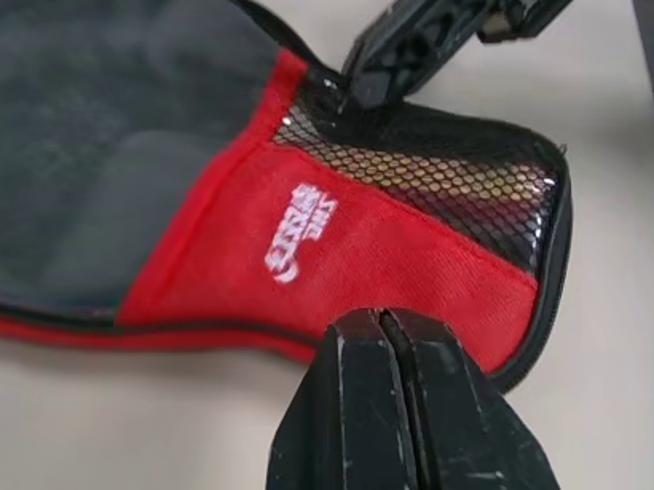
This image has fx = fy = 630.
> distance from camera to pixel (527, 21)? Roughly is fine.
9 in
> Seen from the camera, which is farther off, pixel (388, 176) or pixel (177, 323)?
pixel (388, 176)
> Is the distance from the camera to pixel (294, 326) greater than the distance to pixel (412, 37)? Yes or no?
no
